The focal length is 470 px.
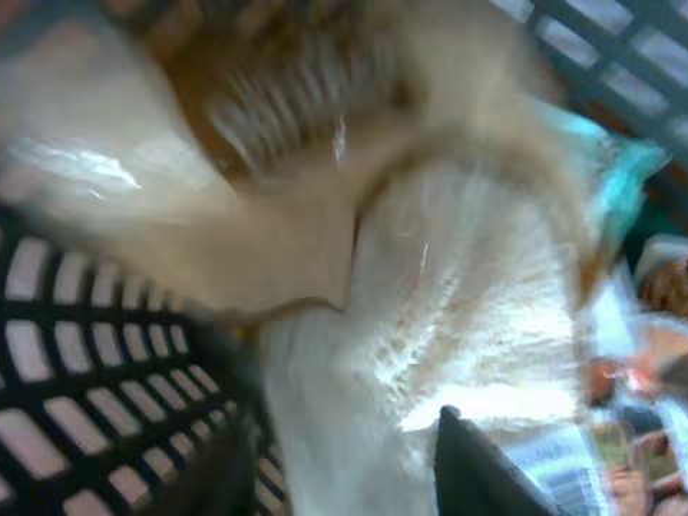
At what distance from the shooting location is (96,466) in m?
0.158

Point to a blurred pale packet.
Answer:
[466,288]

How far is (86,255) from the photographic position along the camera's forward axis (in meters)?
0.200

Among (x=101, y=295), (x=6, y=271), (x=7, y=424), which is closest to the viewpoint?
(x=7, y=424)

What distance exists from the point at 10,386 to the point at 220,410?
0.107 meters

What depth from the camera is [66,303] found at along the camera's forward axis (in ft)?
0.624

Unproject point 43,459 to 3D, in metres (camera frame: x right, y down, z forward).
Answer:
(-0.093, 0.062, 0.144)

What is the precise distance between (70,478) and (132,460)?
0.092 feet

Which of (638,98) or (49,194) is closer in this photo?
(49,194)

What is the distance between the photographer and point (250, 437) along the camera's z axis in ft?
0.266

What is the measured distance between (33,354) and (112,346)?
0.127 ft

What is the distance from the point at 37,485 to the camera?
13.6cm

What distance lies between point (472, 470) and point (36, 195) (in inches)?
7.07

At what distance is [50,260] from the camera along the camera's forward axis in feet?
0.609

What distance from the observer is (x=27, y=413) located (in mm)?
151

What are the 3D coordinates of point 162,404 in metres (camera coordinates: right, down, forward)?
(-0.081, 0.066, 0.208)

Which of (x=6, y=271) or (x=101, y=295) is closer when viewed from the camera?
(x=6, y=271)

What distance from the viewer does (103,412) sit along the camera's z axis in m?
0.176
